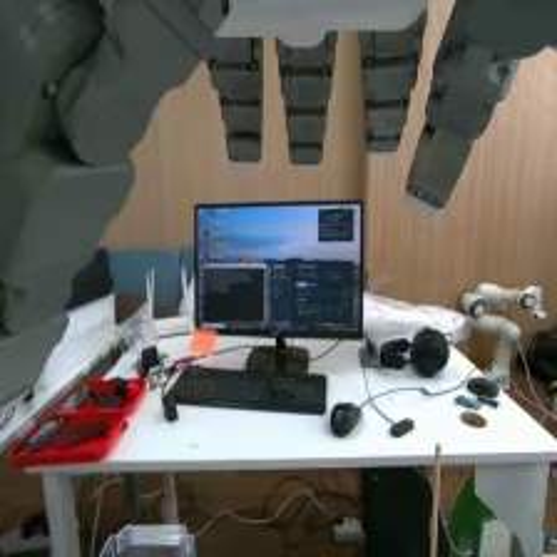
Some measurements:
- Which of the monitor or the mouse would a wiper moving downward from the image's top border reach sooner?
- The monitor
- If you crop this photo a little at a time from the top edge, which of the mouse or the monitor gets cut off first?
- The monitor
